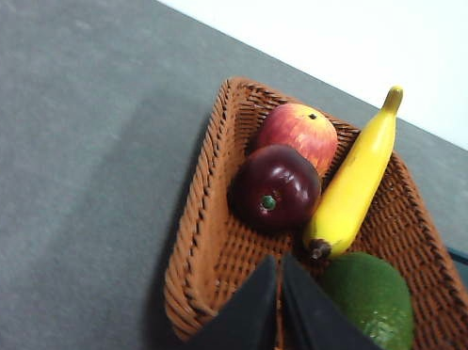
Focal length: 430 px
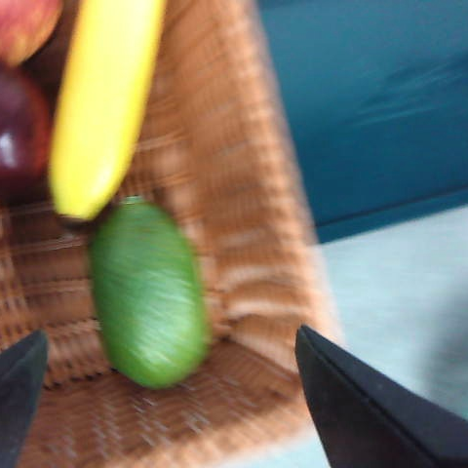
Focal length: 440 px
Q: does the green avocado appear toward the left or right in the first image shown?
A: right
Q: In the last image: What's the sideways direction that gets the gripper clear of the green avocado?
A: right
